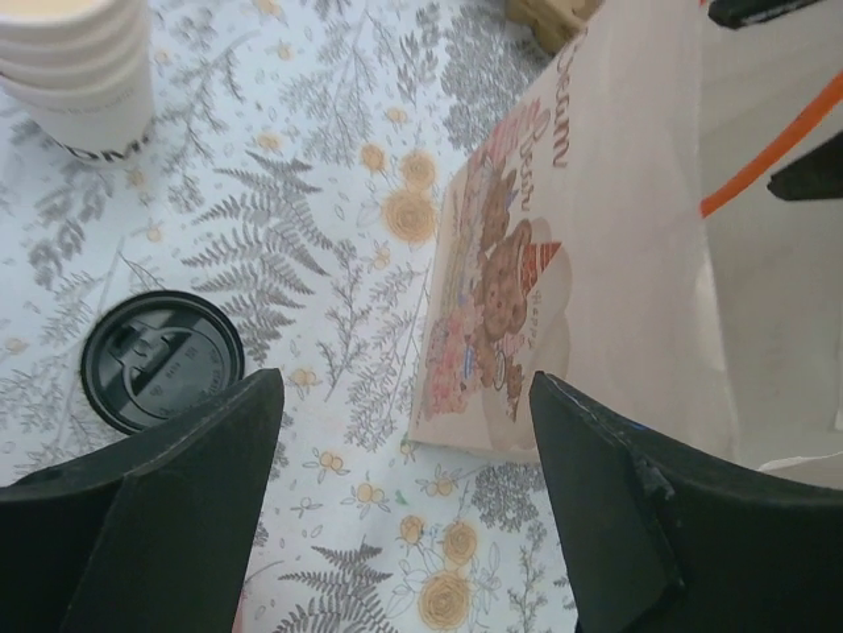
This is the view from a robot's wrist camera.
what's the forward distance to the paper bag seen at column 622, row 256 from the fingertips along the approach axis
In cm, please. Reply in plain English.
Depth-wise, along the approach, the paper bag seen at column 622, row 256 lies in front of the fingers by 5.0 cm.
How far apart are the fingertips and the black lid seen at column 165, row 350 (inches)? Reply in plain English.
The straight-line distance between the gripper tips and the black lid seen at column 165, row 350 is 9.3 in.
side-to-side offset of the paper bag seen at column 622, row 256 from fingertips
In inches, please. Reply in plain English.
Centering the tool tip on the paper bag seen at column 622, row 256 calls for a sideways translation of 2.9 in to the right.
